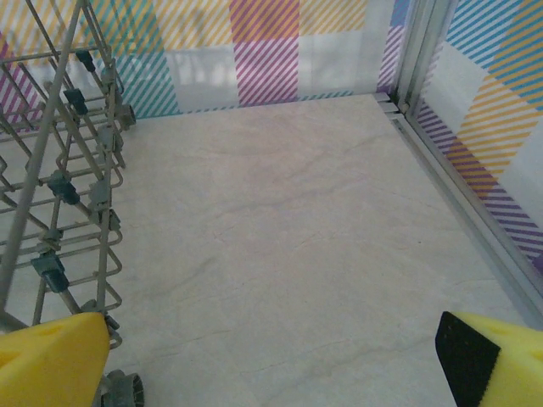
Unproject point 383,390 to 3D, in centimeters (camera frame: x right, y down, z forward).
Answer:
(8.0, 12.9, 22.9)

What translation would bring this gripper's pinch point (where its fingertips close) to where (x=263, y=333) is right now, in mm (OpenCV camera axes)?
(-5, 65, 165)

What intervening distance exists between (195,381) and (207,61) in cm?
37.7

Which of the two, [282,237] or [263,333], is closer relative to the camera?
[263,333]

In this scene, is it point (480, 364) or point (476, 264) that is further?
point (476, 264)

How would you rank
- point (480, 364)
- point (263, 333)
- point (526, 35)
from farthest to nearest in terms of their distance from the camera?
point (526, 35), point (263, 333), point (480, 364)

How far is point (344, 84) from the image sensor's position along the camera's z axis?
50.1 cm

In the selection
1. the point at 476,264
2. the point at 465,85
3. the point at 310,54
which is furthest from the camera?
the point at 310,54

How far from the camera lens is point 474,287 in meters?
0.278

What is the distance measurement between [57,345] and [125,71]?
0.434 m

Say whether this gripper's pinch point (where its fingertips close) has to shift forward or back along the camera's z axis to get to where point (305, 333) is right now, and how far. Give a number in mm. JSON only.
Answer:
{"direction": "forward", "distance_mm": 164}

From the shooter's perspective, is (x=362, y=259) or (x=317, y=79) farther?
(x=317, y=79)

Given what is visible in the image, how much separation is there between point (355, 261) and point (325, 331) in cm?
7.1

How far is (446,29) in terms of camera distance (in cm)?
42.2

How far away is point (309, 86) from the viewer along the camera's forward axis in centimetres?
49.4

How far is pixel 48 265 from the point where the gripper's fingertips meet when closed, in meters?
0.136

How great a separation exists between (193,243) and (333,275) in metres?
0.133

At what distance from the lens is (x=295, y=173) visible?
377 millimetres

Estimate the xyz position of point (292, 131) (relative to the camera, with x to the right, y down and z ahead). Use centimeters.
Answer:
(3.2, -9.5, 43.0)

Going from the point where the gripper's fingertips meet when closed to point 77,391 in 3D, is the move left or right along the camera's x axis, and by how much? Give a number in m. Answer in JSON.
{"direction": "left", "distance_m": 0.048}

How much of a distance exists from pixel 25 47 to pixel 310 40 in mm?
351

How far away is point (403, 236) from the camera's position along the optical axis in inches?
12.43

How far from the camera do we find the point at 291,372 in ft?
0.783

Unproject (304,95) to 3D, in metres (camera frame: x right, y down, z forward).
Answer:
(0.055, -0.165, 0.502)

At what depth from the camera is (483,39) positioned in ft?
1.212

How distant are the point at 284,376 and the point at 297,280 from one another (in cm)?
7.8

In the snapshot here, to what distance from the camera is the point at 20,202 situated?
0.141 meters
